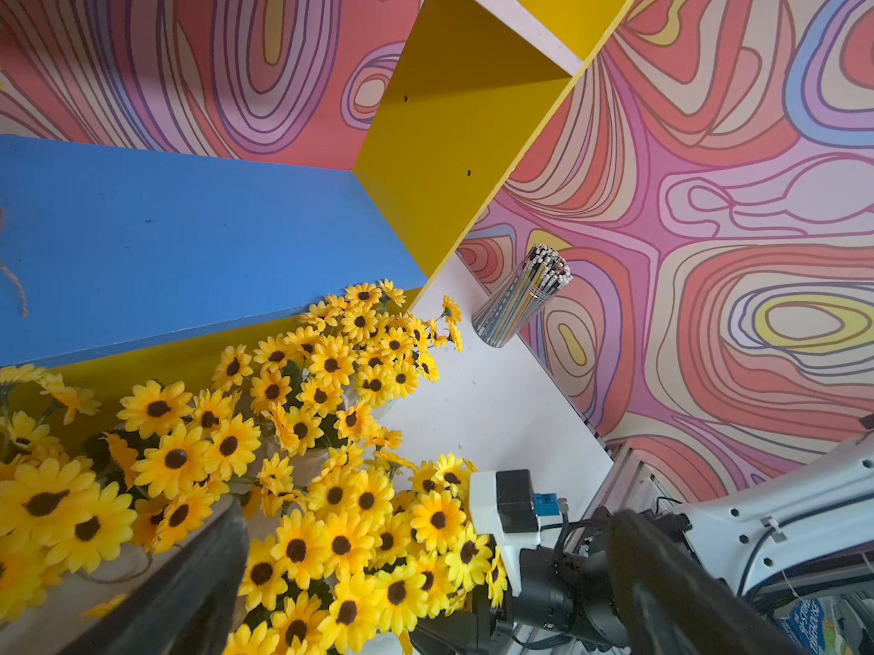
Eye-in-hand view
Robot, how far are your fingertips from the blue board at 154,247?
12.4 inches
